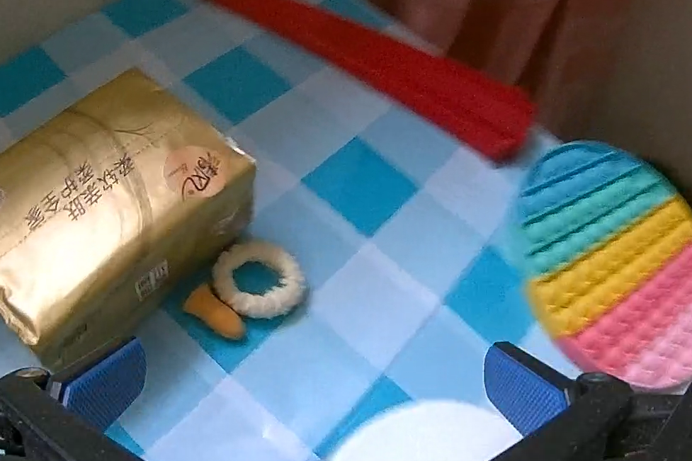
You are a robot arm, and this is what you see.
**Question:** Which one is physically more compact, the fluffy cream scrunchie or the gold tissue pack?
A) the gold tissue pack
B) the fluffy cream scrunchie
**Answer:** B

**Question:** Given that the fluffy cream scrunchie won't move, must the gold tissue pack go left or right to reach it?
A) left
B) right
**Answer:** B

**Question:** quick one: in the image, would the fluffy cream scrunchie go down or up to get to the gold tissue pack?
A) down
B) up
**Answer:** B

